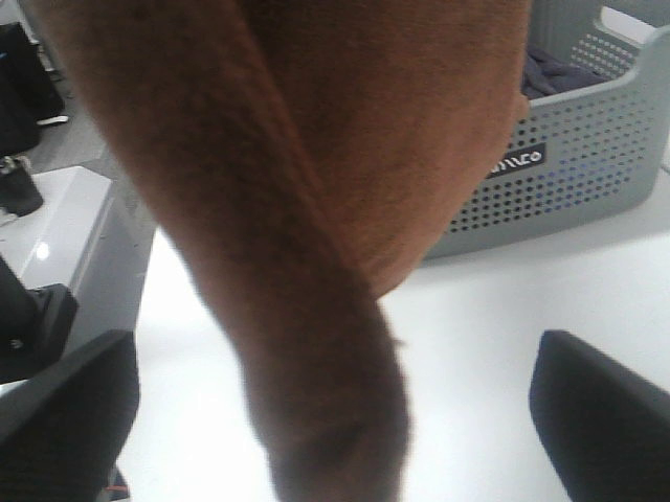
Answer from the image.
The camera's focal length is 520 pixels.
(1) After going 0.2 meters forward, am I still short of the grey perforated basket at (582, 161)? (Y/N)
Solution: Y.
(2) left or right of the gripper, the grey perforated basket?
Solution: right
